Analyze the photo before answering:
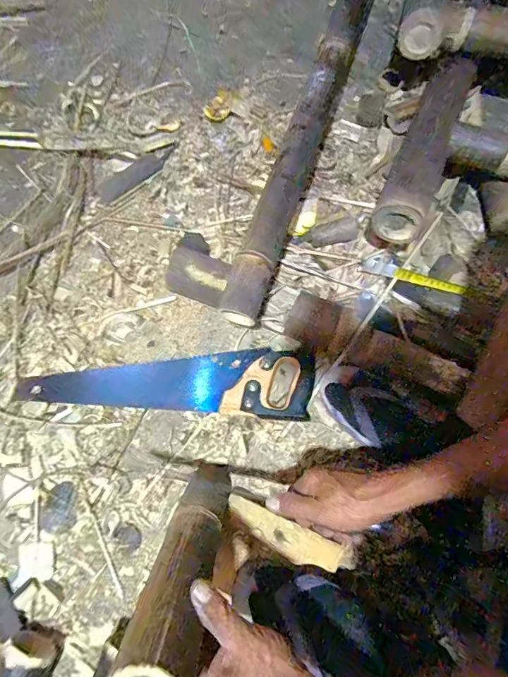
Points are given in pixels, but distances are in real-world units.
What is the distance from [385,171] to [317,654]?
0.76m

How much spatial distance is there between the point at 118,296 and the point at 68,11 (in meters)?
0.73

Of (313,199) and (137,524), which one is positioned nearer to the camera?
(137,524)

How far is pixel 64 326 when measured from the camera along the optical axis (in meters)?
0.66

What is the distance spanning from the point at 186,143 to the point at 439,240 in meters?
0.52

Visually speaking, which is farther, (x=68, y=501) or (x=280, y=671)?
(x=68, y=501)

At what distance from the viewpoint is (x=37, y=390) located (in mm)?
616

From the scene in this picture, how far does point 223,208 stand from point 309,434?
43.4 centimetres

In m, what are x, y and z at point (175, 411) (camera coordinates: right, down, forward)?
(-0.122, 0.114, 0.616)

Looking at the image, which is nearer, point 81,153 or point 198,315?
point 198,315

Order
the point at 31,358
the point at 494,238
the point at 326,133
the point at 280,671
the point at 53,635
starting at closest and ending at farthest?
the point at 280,671 < the point at 53,635 < the point at 31,358 < the point at 494,238 < the point at 326,133

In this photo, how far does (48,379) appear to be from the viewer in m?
0.62

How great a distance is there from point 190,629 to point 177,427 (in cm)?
32.9

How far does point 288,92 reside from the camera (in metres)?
0.82

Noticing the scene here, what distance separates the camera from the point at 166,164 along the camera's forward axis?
77.3cm

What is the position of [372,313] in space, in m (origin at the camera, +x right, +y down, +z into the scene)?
(0.197, -0.042, 0.658)

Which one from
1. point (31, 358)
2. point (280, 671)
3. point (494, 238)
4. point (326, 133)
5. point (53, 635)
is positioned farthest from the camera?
point (326, 133)

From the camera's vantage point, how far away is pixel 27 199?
74.4 cm

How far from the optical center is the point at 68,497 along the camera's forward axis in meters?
0.56

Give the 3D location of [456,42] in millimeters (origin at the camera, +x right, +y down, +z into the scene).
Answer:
(352, -513, 687)

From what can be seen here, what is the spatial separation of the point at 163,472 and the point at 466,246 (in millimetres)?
641

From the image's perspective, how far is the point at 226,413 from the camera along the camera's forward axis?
0.60 metres

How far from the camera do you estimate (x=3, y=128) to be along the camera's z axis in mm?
795
